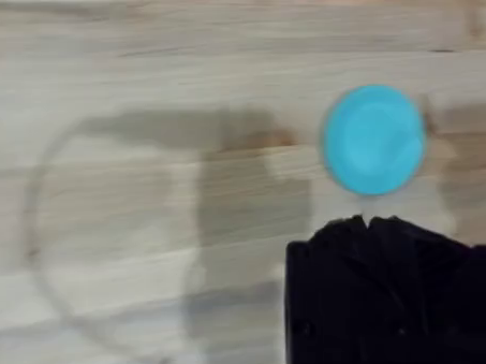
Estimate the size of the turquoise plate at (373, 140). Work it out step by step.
True span ≈ 11.5 cm
Edges: (372, 86), (372, 194)
Span in pixels = 194 - 86 = 108 px
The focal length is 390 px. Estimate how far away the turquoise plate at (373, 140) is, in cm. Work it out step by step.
Depth = focal length * true span / span in pixels = 390 * 11.5 / 108 = 41.5 cm
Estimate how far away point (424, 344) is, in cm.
10.9
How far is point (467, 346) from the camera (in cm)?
10.8
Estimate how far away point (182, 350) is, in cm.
39.2
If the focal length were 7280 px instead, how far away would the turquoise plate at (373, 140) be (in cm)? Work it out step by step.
Depth = focal length * true span / span in pixels = 7280 * 11.5 / 108 = 775.2 cm
